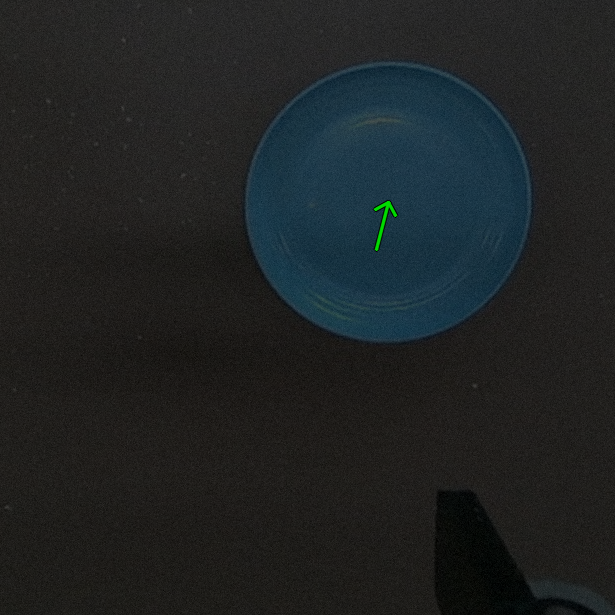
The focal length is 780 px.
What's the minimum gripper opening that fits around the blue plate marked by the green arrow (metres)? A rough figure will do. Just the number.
0.20
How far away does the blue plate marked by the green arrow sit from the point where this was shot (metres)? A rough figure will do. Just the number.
0.56
